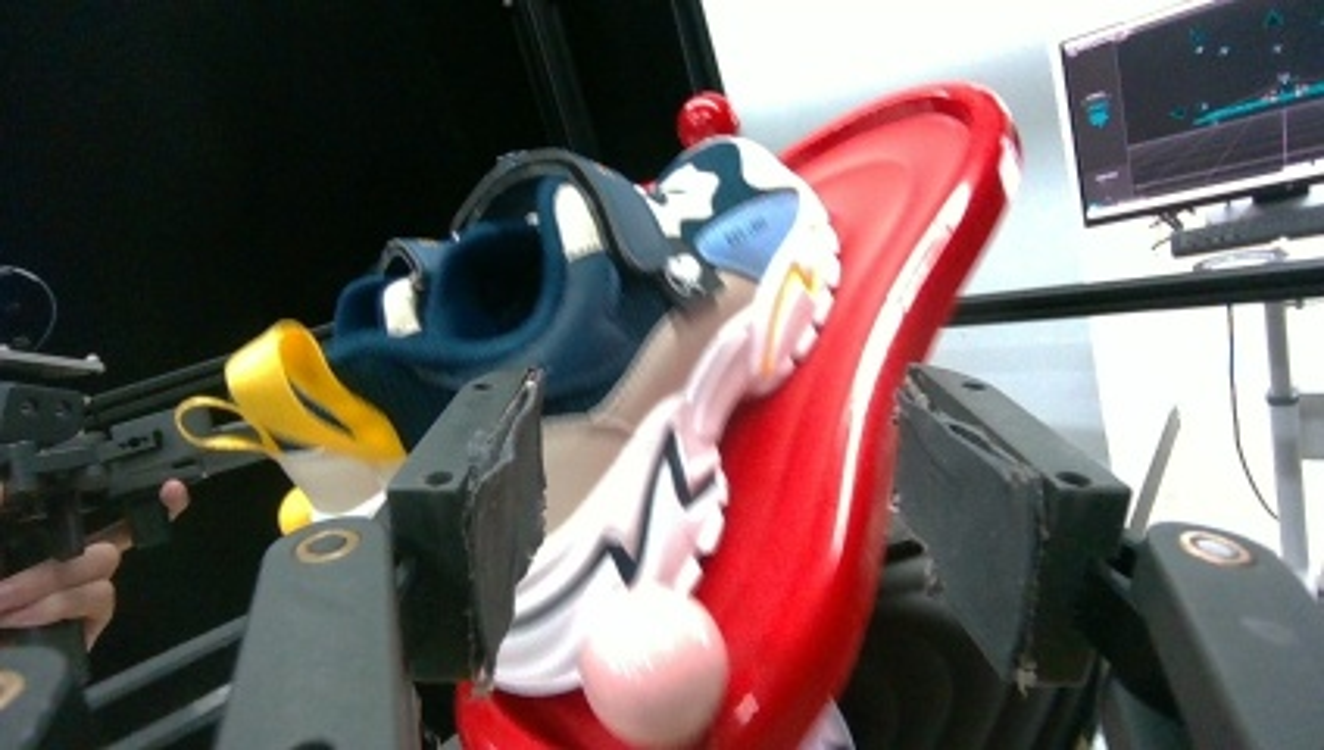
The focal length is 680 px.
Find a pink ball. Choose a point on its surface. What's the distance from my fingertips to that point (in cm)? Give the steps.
Where the fingertips would meet: pixel (713, 426), depth ≈ 11.2 cm
Pink ball: pixel (654, 664), depth ≈ 13.3 cm
Forward = object depth - fingertip depth = 13.3 - 11.2 = 2.1 cm
Right of the fingertips ≈ -1.0 cm
Down from the fingertips ≈ 4.8 cm
Total distance = √(forward² + right² + down²) = √(2.1² + (-1.0)² + 4.8²) = 5.3 cm
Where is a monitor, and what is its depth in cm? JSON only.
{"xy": [1188, 101], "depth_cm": 120.8}
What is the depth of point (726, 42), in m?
1.65
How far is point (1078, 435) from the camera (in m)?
1.50
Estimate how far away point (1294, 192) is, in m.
1.19
